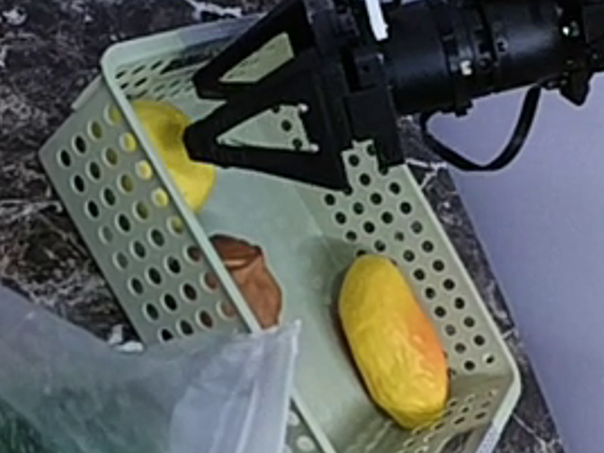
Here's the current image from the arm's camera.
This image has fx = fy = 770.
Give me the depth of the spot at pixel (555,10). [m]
about 0.353 m

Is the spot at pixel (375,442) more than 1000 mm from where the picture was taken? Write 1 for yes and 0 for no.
0

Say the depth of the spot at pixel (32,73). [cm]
about 41.0 cm

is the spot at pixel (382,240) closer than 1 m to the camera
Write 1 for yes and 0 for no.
1

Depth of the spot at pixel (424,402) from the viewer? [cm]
about 48.7 cm

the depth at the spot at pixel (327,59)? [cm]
about 33.5 cm

